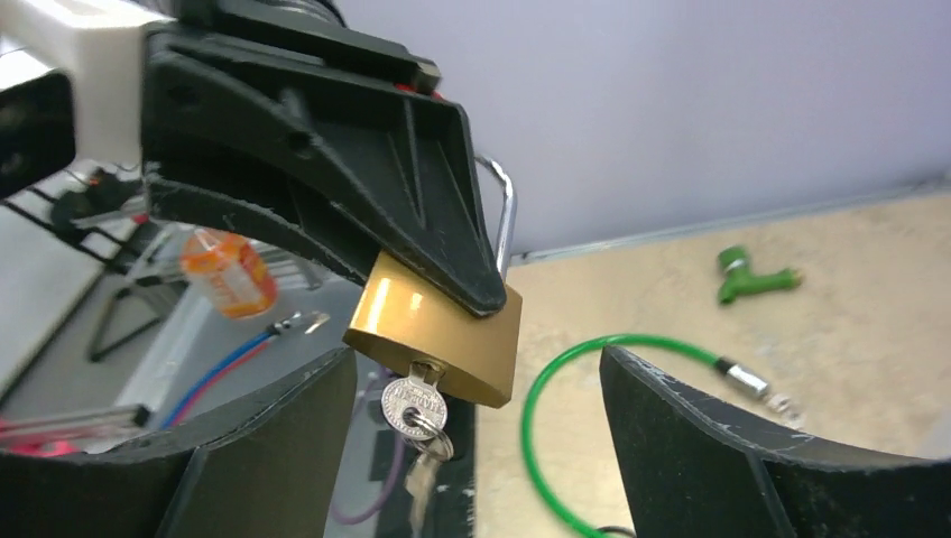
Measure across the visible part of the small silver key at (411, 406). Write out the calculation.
Real span ~ 1.7 cm
Edge pixels: (387, 420), (438, 392)
Span in pixels = sqrt((438 - 387)**2 + (420 - 392)**2) = 58 px
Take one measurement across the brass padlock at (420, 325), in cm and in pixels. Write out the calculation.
Real span ~ 5.5 cm
Edge pixels: (357, 308), (516, 351)
Span in pixels = sqrt((516 - 357)**2 + (351 - 308)**2) = 165 px
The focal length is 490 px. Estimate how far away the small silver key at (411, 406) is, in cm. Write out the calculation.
Distance = focal length * real span / span in pixels = 490 * 1.7 / 58 = 14.4 cm
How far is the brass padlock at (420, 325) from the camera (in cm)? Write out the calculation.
Distance = focal length * real span / span in pixels = 490 * 5.5 / 165 = 16.3 cm
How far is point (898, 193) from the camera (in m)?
0.73
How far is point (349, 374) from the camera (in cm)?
13.5
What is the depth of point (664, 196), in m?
0.78
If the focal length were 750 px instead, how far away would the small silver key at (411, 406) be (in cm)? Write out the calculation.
Distance = focal length * real span / span in pixels = 750 * 1.7 / 58 = 22.0 cm
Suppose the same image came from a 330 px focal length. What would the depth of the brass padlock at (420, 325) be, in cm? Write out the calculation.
Distance = focal length * real span / span in pixels = 330 * 5.5 / 165 = 11.0 cm
